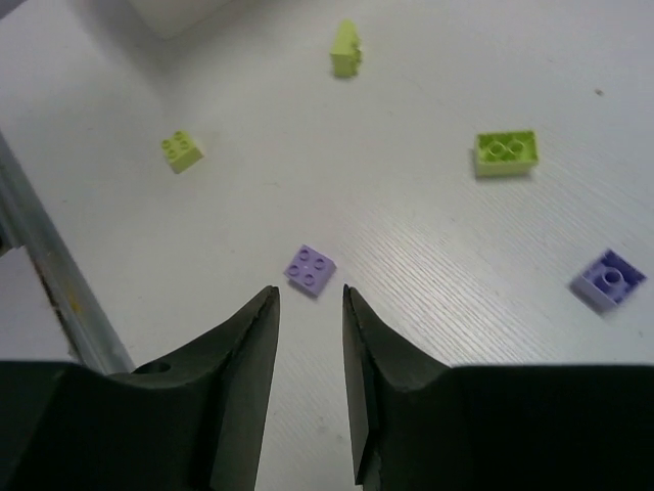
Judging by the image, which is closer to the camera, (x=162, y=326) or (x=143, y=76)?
(x=162, y=326)

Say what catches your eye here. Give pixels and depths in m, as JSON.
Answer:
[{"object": "small lavender studded brick", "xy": [312, 268], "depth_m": 0.339}]

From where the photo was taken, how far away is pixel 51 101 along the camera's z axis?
514 millimetres

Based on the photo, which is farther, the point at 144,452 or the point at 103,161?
the point at 103,161

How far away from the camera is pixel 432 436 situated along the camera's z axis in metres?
0.036

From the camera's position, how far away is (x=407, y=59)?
418mm

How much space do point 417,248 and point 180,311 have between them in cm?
22.4

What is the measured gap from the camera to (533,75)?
38.1 centimetres

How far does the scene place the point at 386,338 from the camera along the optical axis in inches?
3.71

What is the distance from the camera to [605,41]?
378 mm

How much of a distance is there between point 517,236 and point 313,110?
0.237m

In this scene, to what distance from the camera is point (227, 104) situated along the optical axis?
0.448 m

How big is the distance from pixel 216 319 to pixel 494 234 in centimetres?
25.4

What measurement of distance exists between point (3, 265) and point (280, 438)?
0.360 meters

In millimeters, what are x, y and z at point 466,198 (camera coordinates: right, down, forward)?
(123, -46, 352)

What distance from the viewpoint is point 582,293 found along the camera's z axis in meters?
0.306

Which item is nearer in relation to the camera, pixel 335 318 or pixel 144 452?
pixel 144 452

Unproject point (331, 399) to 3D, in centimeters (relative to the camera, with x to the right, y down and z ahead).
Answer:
(0.3, 11.7, 31.8)
